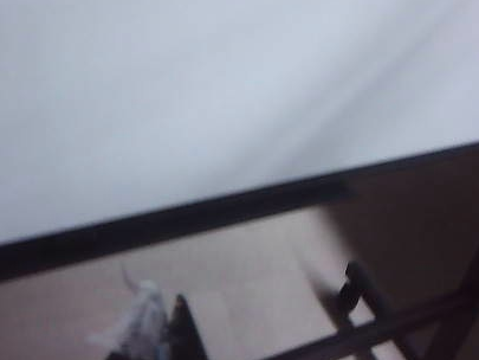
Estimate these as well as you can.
Measured against the claw, the whiteboard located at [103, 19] lies left.
The along-axis distance from the fingertips to the whiteboard works out to 297 mm.
